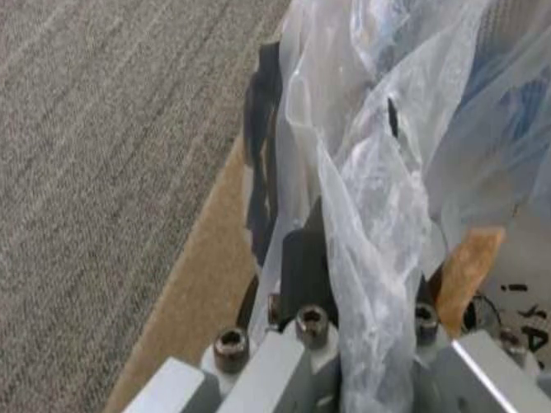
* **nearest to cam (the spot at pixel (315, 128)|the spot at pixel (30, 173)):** the spot at pixel (315, 128)
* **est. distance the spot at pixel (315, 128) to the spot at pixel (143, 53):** 46.9 centimeters
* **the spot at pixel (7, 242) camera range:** 40.4 centimeters
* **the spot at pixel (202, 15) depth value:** 58.5 centimeters
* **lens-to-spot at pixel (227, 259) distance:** 41.8 centimeters
